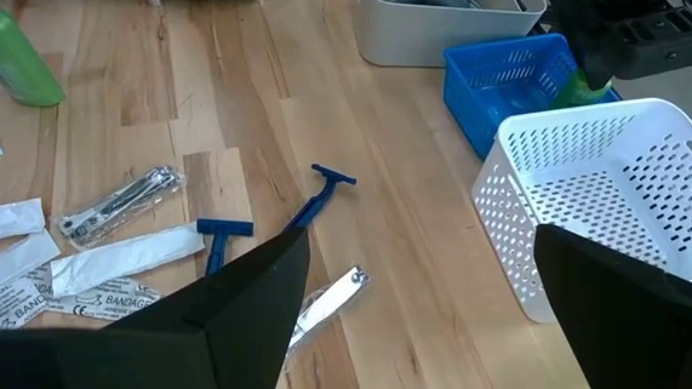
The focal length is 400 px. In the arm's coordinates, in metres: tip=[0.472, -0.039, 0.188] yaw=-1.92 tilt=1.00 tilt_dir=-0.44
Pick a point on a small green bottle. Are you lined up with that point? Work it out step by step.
Small green bottle: at (576, 95)
Spot straight below the gripper: (367, 370)
Error right in the image ≈ 0.180 m
Error up in the image ≈ 0.227 m
Image right, in the arm's axes = (cos(yaw), sin(yaw)) = (cos(-1.92), sin(-1.92)) = (-0.342, -0.940)
Image up, in the arm's axes = (-sin(yaw), cos(yaw)) = (0.940, -0.342)
Move = error right * image right + error up * image up = 0.180 * (-0.342, -0.940) + 0.227 * (0.940, -0.342) = (0.152, -0.247) m
Goal = tip + move = (0.472, -0.039) + (0.152, -0.247) = (0.624, -0.286) m
Distance to move = sqrt(0.152^2 + (-0.247)^2) = 0.290 m
Lined up (within 0.02 m)? 0.290 >= 0.02, so no
